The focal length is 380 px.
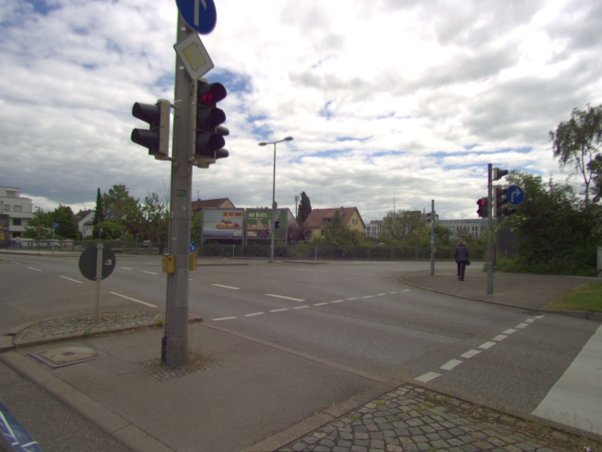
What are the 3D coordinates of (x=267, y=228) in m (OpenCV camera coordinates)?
(-3.15, 0.19, 35.10)

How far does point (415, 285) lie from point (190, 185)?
31.4 feet

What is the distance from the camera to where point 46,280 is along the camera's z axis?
1178 centimetres

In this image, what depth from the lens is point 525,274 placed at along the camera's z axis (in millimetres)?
13680

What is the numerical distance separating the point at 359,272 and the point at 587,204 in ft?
30.5

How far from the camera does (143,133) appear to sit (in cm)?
395

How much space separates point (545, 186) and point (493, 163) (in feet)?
21.4

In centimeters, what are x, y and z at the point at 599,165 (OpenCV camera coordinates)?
(1184, -235, 1506)

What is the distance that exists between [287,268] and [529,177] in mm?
11309

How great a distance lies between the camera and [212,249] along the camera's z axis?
3393 cm

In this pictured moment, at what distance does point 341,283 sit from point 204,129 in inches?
371

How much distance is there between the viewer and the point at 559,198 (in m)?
15.7

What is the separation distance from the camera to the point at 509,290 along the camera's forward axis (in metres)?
10.5

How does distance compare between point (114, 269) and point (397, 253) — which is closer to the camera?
point (114, 269)

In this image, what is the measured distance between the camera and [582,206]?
1495 cm

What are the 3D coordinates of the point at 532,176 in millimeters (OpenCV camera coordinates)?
(9330, -1923, 15252)

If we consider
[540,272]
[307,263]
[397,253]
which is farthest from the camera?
[397,253]

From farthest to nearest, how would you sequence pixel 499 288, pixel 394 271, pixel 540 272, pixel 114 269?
pixel 394 271 > pixel 114 269 > pixel 540 272 > pixel 499 288

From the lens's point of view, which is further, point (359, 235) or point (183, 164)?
point (359, 235)

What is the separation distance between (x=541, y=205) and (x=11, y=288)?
1877cm

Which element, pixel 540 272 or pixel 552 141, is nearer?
pixel 540 272

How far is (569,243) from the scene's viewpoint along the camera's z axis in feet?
50.5

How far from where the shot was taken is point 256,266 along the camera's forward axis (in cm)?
2007
